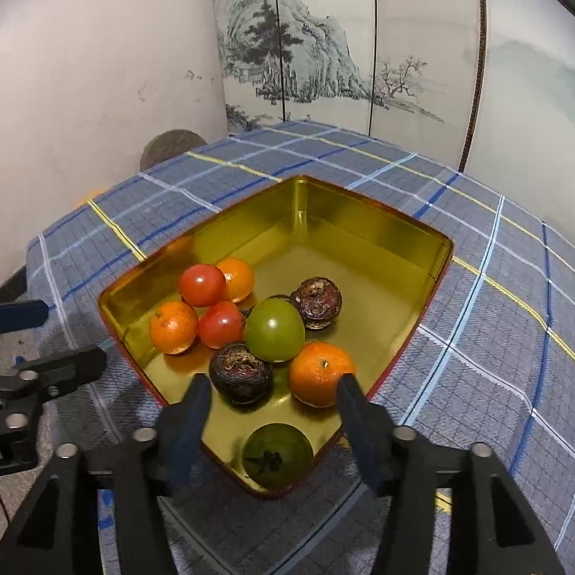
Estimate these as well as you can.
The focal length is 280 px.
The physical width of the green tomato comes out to 3.5 cm.
